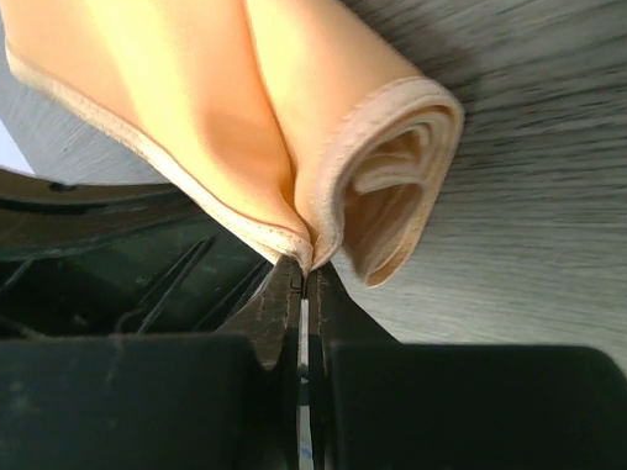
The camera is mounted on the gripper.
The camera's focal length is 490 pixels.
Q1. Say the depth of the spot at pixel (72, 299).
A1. That's 14.7 centimeters.

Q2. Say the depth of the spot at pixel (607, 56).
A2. That's 8.2 centimeters.

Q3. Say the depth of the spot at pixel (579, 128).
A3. That's 9.3 centimeters.

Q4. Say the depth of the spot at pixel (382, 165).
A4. That's 11.4 centimeters.

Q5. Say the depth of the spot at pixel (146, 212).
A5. That's 14.8 centimeters.

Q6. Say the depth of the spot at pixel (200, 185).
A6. That's 13.4 centimeters.

